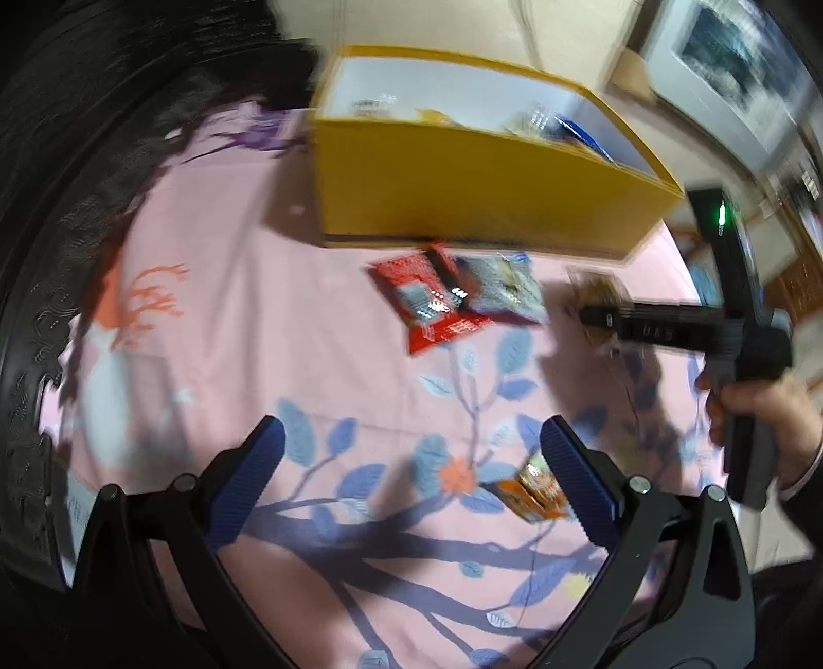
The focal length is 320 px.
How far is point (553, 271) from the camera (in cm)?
27.8
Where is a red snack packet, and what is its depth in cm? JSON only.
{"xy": [430, 296], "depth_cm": 22.2}
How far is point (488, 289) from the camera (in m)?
0.227
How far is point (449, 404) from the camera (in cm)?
21.2
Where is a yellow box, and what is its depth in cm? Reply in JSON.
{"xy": [407, 177], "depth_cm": 19.6}
